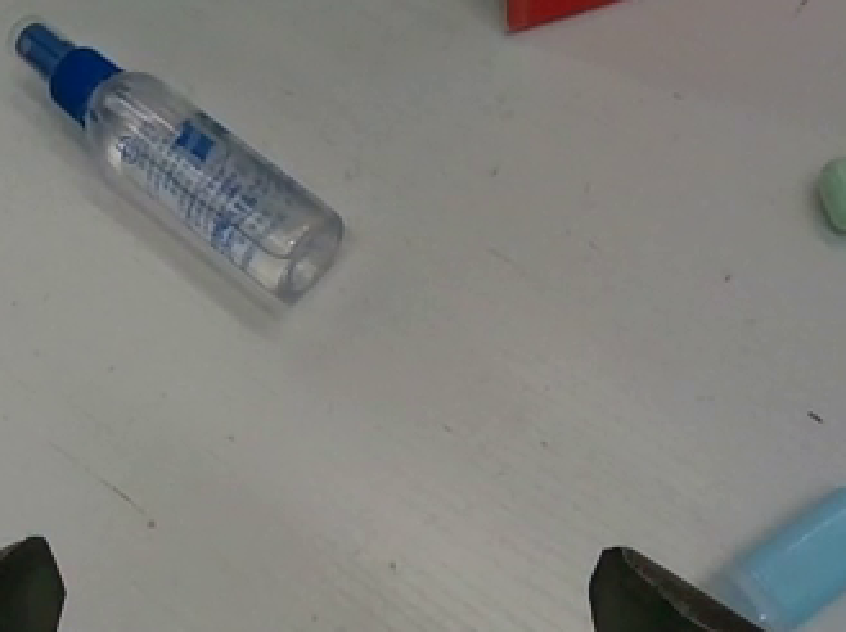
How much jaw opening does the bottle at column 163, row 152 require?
approximately 3.7 centimeters

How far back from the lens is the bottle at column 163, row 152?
approximately 31.3 centimeters

